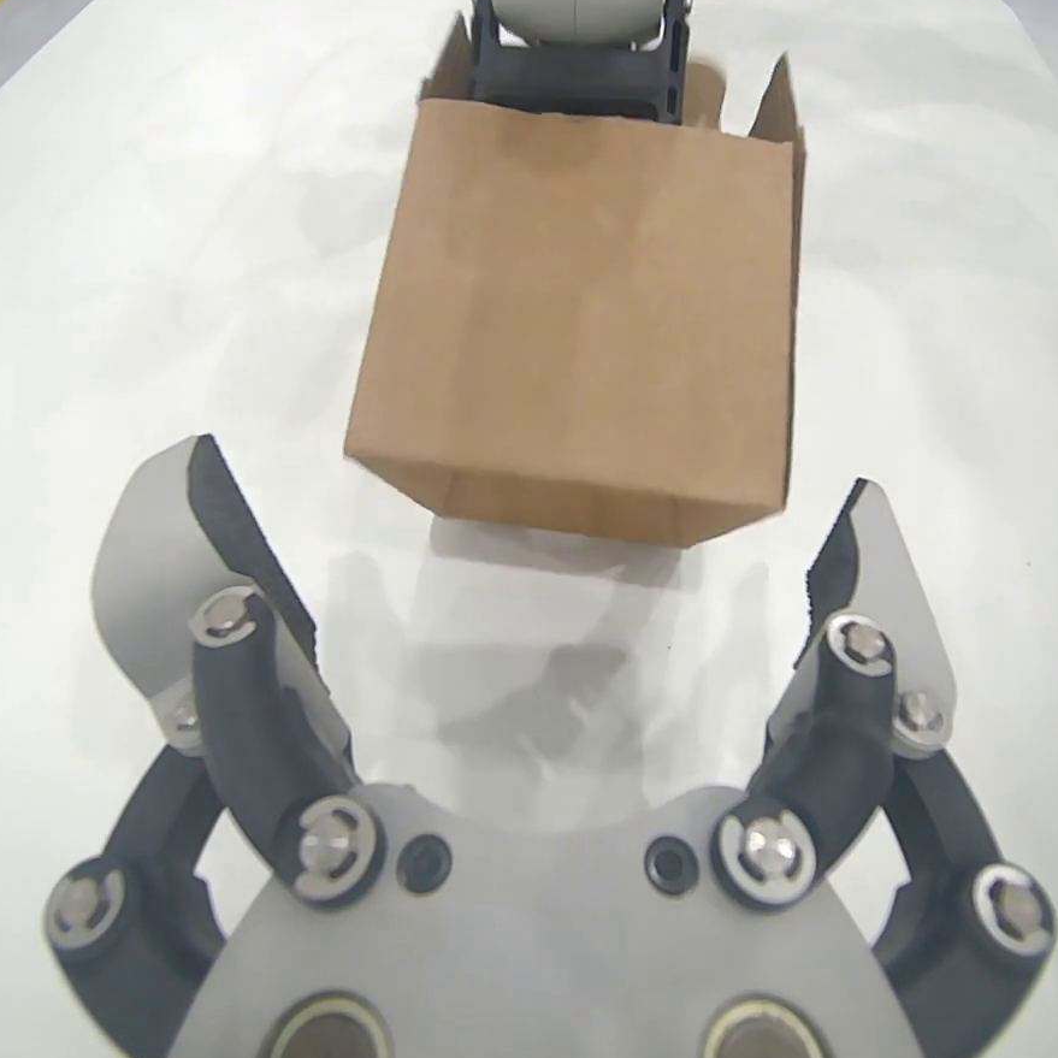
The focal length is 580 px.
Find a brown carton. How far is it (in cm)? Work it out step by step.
Position in the image: (581, 341)
Edge pixels: (386, 261), (793, 309)
Size in pixels = √((793 − 386)² + (309 − 261)²) = 410 px
Actual size ≈ 8.1 cm
Distance = focal length × actual size / size in pixels = 580 × 8.1 / 410 = 11.5 cm
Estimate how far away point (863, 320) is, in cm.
23.7
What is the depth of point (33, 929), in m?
0.122
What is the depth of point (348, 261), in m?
0.229
